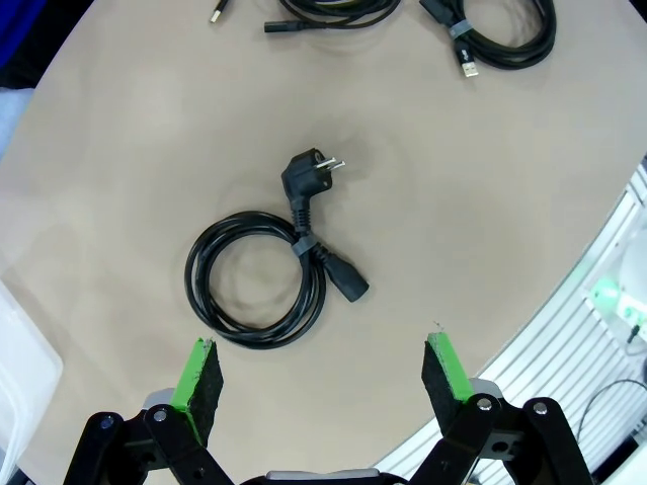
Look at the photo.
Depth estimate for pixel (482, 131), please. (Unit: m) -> The depth is 0.309m.
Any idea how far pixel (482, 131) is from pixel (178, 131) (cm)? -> Roughly 28.6cm in a straight line.
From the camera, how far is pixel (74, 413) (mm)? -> Looks like 381mm.
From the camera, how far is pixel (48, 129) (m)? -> Roughly 0.325m.
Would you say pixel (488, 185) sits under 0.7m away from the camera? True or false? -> true
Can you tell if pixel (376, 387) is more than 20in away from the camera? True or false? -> false
